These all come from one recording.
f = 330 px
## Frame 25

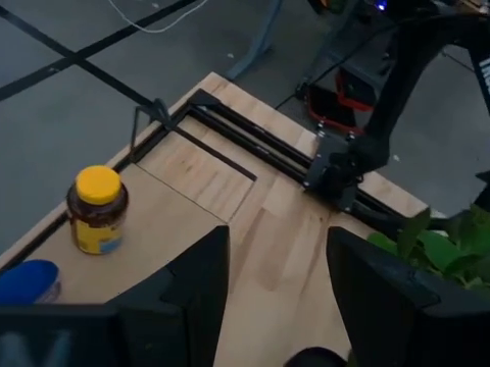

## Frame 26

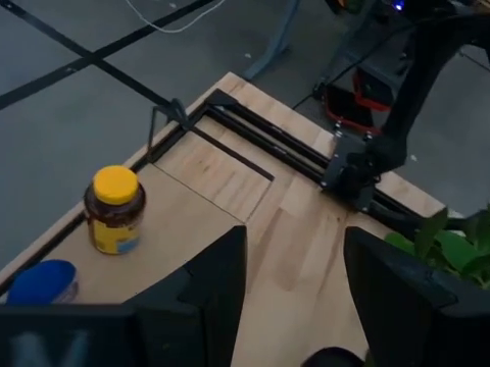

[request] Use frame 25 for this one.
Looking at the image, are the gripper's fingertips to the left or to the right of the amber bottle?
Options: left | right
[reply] right
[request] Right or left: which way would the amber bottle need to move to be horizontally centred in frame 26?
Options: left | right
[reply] right
